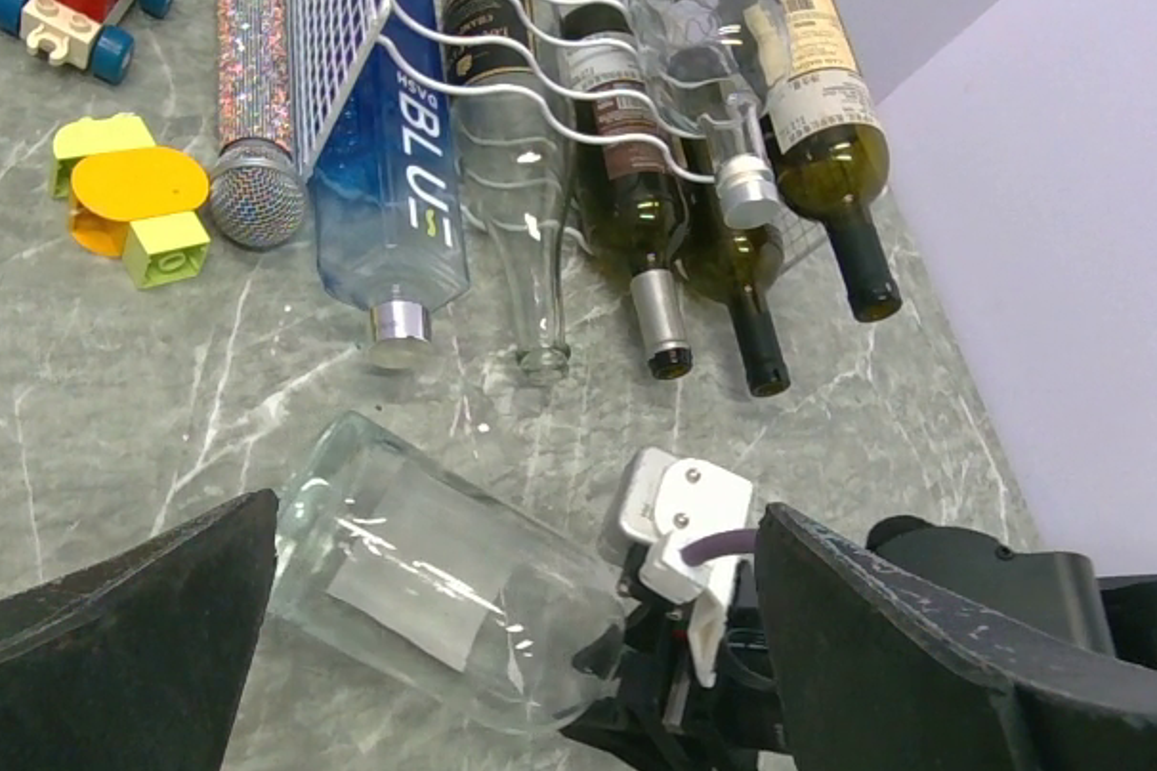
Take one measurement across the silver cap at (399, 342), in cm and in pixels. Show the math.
Physical span ≈ 3.7 cm
Endpoints: (399, 300), (399, 369)
Span in the image = 369 − 300 = 69 px
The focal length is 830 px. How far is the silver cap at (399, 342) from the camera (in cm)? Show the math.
Depth = focal length × physical span / span in the image = 830 × 3.7 / 69 = 44.5 cm
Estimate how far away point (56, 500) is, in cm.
34.9
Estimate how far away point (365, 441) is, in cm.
42.8
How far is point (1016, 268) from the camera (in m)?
0.847
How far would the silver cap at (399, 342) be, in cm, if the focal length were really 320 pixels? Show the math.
Depth = focal length × physical span / span in the image = 320 × 3.7 / 69 = 17.2 cm
